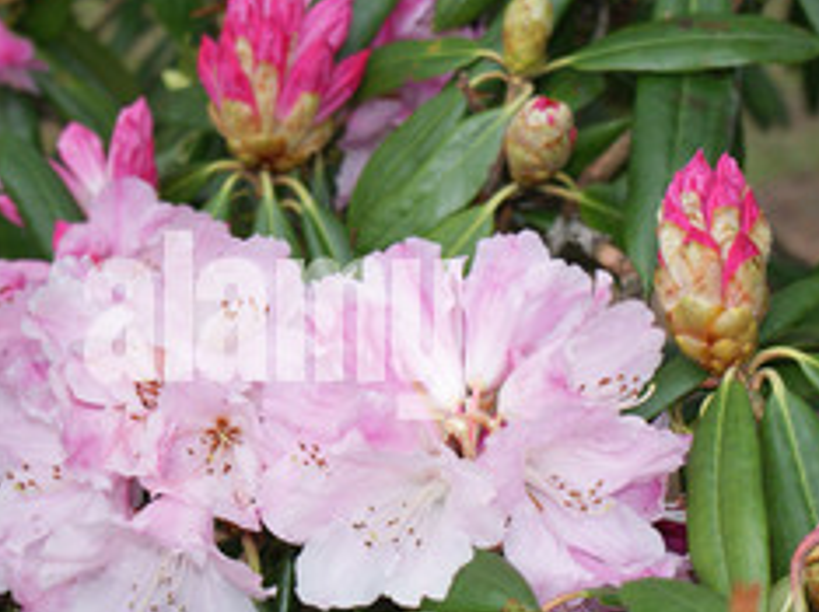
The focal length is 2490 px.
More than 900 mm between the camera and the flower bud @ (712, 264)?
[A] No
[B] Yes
A
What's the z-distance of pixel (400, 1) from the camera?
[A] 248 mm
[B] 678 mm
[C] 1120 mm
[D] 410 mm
B
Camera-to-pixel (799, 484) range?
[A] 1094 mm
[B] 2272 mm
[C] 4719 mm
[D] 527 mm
D
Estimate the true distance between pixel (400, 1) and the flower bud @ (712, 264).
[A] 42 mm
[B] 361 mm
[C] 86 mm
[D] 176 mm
D
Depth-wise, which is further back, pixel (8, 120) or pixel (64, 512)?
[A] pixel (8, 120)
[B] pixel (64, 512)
A
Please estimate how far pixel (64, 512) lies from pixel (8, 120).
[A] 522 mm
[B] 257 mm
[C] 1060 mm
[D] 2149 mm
B
